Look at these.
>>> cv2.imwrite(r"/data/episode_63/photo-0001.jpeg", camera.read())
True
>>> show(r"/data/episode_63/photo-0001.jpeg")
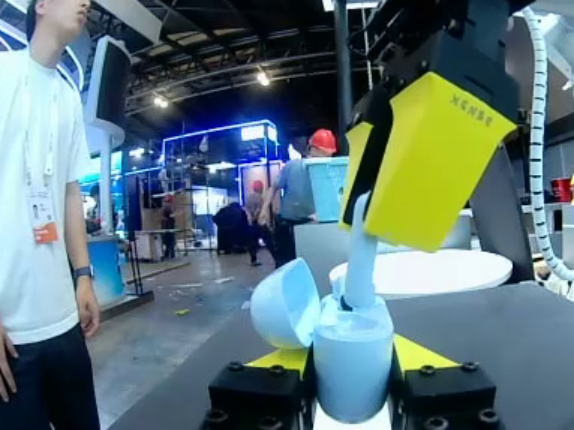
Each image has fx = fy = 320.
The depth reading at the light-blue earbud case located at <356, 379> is 0.08 m.
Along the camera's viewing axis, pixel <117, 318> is 2.68 m out.
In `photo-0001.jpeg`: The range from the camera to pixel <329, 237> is 1.37 m.
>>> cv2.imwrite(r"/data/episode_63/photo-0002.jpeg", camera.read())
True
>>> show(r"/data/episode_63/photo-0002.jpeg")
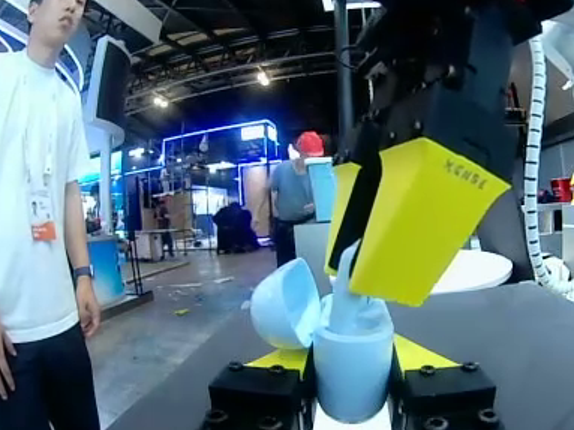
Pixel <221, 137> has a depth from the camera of 5.89 m.
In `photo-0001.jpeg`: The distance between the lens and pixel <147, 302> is 3.17 m.
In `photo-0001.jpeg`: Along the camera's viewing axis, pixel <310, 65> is 5.49 m out.
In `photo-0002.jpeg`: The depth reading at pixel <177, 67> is 6.00 m.
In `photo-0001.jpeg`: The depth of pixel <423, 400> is 0.06 m.
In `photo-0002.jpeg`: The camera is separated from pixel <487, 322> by 0.42 m.
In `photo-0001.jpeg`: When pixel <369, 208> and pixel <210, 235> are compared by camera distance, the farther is pixel <210, 235>.
